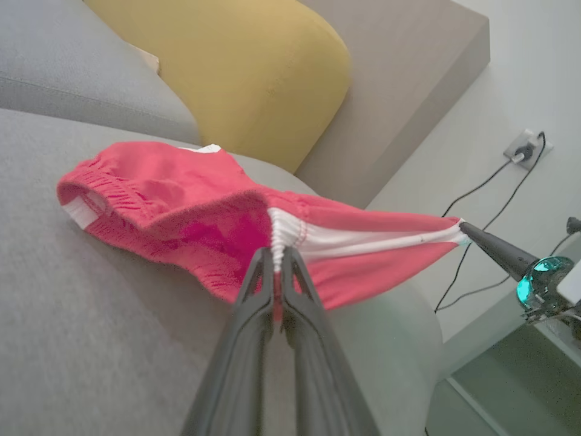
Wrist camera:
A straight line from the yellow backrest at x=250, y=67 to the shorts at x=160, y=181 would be 0.589m long.
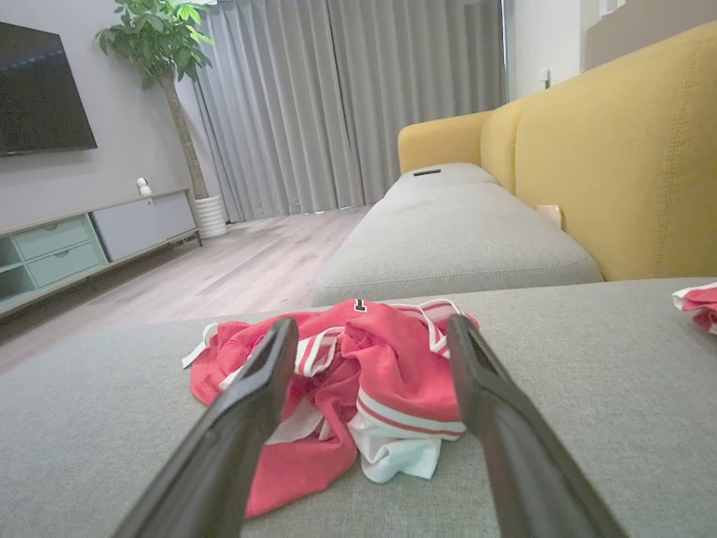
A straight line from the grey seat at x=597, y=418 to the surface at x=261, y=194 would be 4.328m long.
